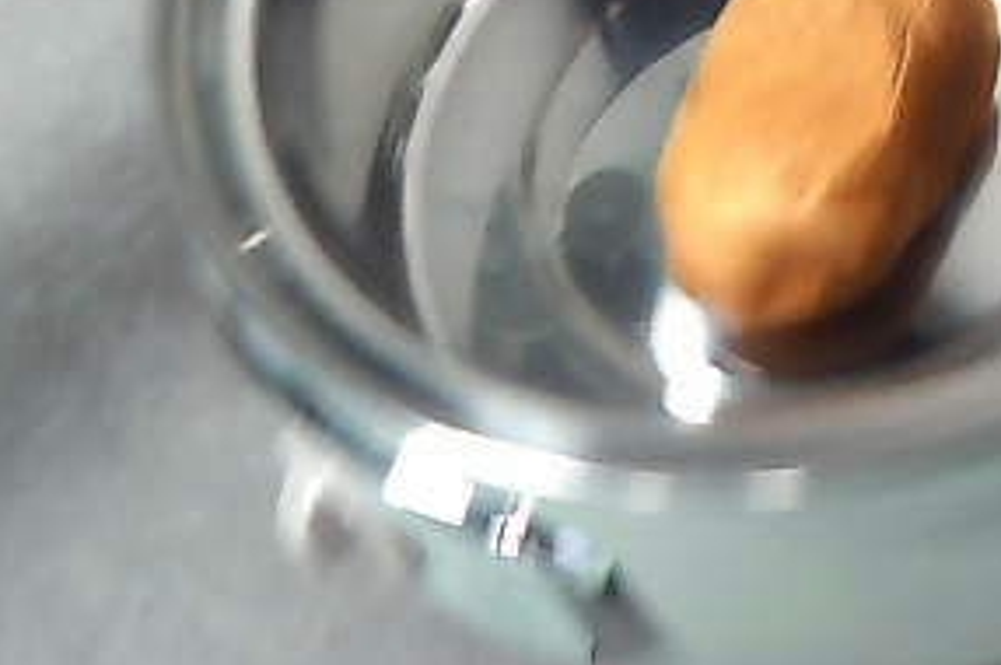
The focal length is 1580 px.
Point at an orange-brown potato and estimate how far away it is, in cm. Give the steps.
Location: (838, 103)
Opposite edges: (710, 32), (940, 204)
Size in the image = √((940 - 710)² + (204 - 32)²) = 287 px
Actual size ≈ 5.7 cm
Distance from the camera = focal length × actual size / size in the image = 1580 × 5.7 / 287 = 31.4 cm
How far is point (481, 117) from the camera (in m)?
0.394
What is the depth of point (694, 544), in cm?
25.9
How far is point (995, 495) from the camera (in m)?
0.244
